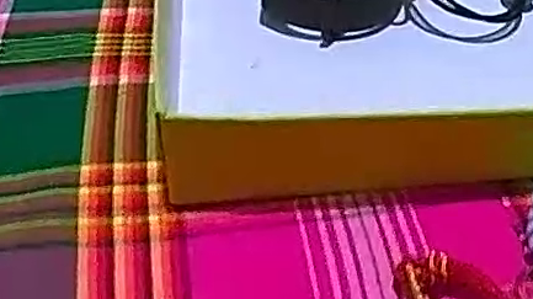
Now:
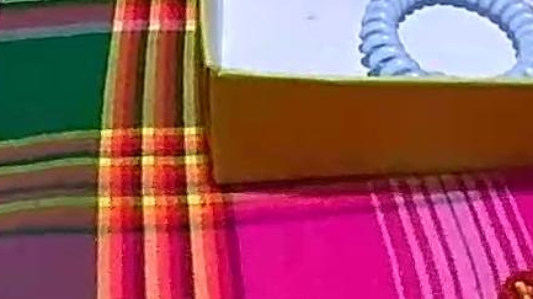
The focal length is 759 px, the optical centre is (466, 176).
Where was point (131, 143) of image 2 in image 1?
[104, 175]
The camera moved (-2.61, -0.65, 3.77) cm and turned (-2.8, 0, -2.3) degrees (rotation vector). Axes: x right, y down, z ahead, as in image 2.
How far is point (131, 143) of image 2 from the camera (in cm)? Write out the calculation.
In image 1: (104, 175)
Lens distortion: too large to triangulate
Depth ≈ 16.8 cm
